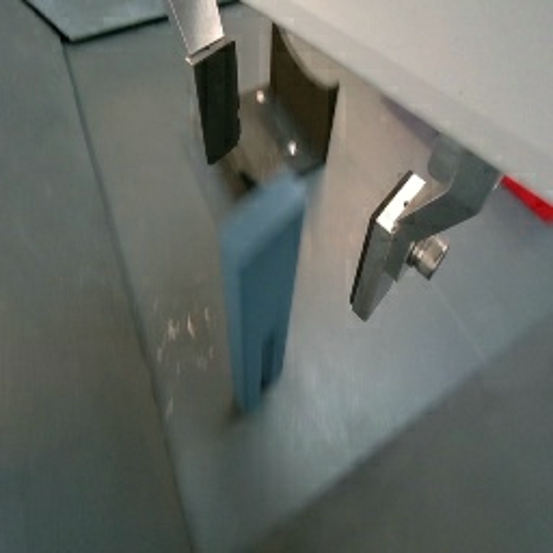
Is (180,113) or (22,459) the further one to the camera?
(180,113)

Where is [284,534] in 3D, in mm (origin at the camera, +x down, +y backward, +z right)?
(124, -213, 9)

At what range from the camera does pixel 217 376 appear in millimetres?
265

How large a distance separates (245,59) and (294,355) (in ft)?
1.061

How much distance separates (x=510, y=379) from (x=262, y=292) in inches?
8.18

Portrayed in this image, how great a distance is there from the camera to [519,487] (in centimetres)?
17.7

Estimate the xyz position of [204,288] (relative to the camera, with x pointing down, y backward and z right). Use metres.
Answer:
(0.008, -0.299, -0.058)

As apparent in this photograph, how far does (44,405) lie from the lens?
0.626 ft

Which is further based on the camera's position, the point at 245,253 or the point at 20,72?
the point at 20,72

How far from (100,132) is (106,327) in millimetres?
210

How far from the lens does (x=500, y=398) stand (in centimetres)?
23.5

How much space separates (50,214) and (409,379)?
12.00 inches

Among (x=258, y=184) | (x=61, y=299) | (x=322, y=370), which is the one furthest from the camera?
(x=258, y=184)

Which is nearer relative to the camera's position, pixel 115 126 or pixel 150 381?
pixel 150 381

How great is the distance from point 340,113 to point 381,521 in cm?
33.5

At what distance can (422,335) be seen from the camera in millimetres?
287

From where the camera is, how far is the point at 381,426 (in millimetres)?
253

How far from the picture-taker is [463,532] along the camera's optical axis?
169 mm

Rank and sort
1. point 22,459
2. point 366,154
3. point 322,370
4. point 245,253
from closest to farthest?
point 245,253 < point 22,459 < point 322,370 < point 366,154

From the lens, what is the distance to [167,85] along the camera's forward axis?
42.0 cm

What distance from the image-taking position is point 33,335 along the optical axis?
0.207 metres

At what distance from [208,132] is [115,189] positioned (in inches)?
8.90

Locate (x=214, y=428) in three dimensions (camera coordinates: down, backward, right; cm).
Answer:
(8.5, -24.9, -4.1)
